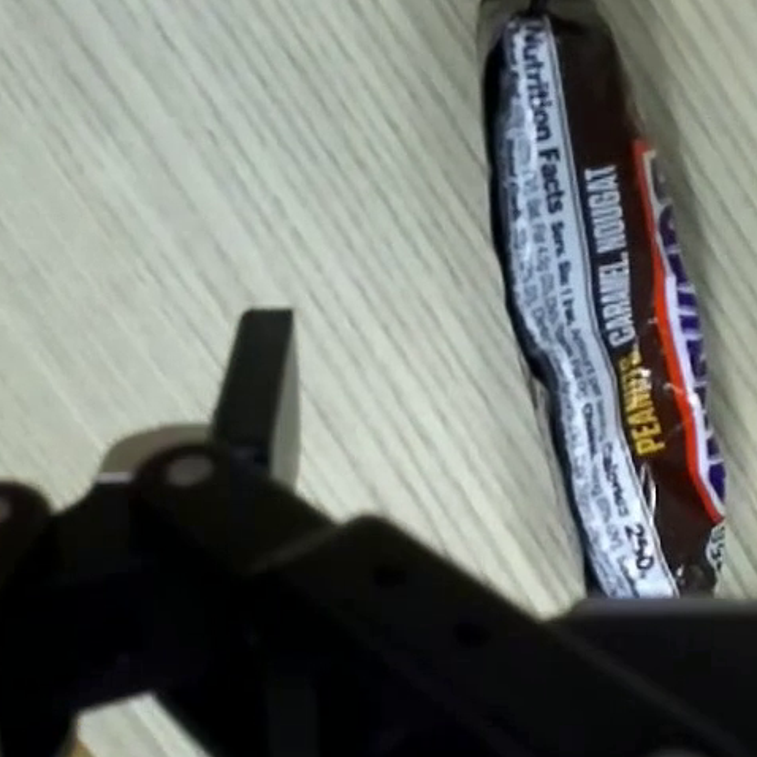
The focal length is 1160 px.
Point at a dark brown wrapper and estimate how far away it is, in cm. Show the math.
Position in the image: (596, 293)
Endpoints: (502, 284), (676, 237)
Size in the image = √((676 − 502)² + (284 − 237)²) = 180 px
Physical size ≈ 3.2 cm
Depth = focal length × physical size ÷ size in the image = 1160 × 3.2 ÷ 180 = 20.6 cm
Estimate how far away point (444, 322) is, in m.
0.23
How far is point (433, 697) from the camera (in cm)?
7.8
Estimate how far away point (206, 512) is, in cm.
10.5
